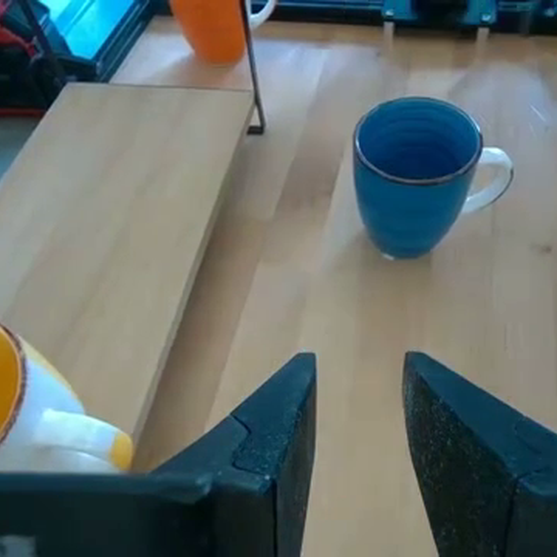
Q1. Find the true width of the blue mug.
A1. 99mm.

